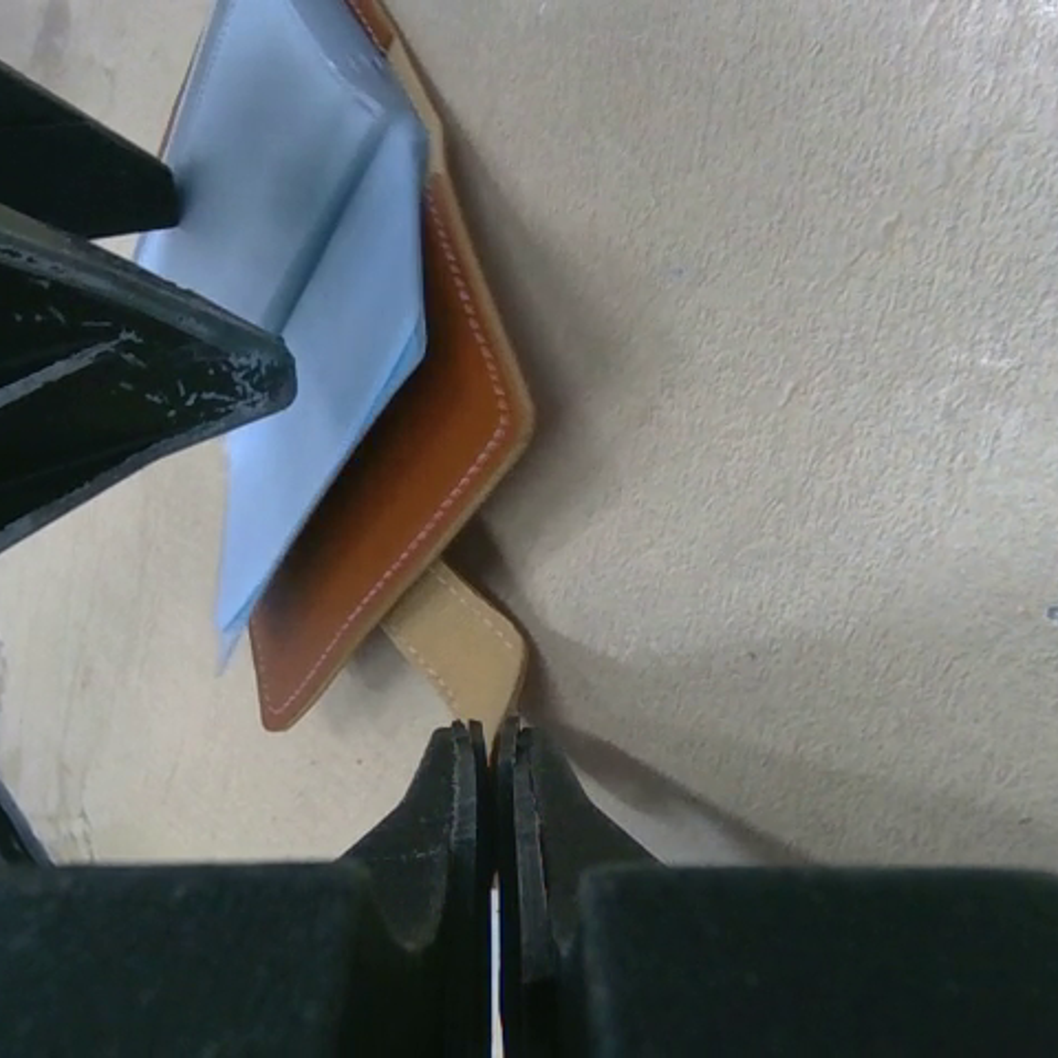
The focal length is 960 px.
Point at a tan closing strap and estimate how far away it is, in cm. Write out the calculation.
Position in the image: (461, 635)
Edges: (432, 684), (500, 611)
Apparent size = √((500 − 432)² + (684 − 611)²) = 100 px
Actual size ≈ 1.9 cm
Distance = focal length × actual size / apparent size = 960 × 1.9 / 100 = 18.2 cm
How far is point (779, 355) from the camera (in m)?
0.134
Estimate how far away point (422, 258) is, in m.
0.173
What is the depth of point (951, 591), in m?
0.119
